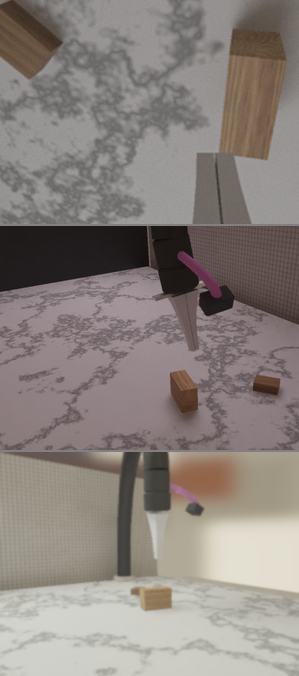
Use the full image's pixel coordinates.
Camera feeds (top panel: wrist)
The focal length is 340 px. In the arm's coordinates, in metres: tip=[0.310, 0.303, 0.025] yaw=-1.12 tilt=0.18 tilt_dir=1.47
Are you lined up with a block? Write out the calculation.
Block: at (252, 92)
Spot straight below the gripper: (228, 55)
Offset right in the picture ≈ 0.017 m
Offset up in the picture ≈ -0.002 m
Picture right, in the arm's axes = (cos(yaw), sin(yaw)) = (cos(-1.12), sin(-1.12)) = (0.436, -0.900)
Picture up, in the arm's axes = (-sin(yaw), cos(yaw)) = (0.900, 0.436)
Move = offset right * picture right + offset up * picture up = 0.017 * (0.436, -0.900) + (-0.002) * (0.900, 0.436) = (0.006, -0.016) m
Goal = tip + move = (0.310, 0.303) + (0.006, -0.016) = (0.316, 0.287) m
Length of the move = sqrt(0.006^2 + (-0.016)^2) = 0.017 m
Lined up (within 0.02 m)? 0.017 < 0.02, so yes
